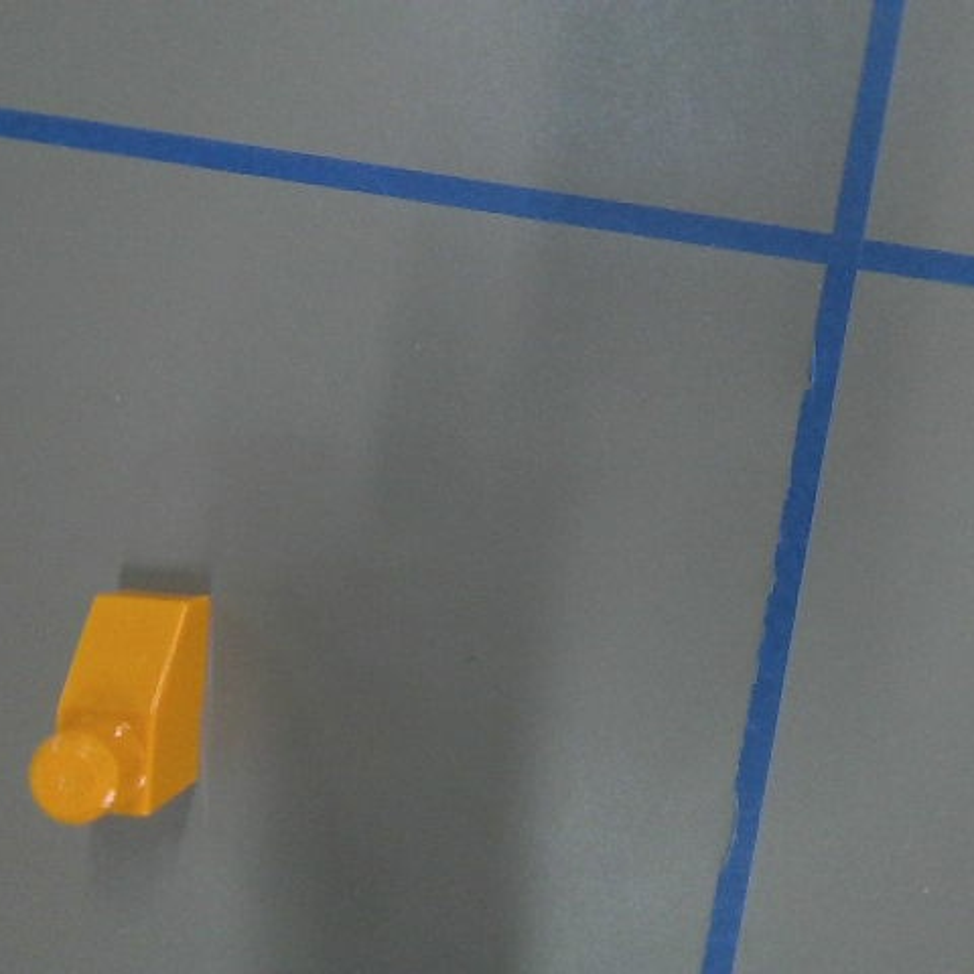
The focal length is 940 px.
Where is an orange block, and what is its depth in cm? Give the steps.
Location: (120, 755)
Endpoints: (110, 812), (127, 591)
Size in the image = √((127 − 110)² + (812 − 591)²) = 222 px
Real size ≈ 6.8 cm
Distance = focal length × real size ÷ size in the image = 940 × 6.8 ÷ 222 = 28.8 cm
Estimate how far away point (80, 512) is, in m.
0.32
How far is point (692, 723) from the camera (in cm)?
31.1
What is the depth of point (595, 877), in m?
0.31
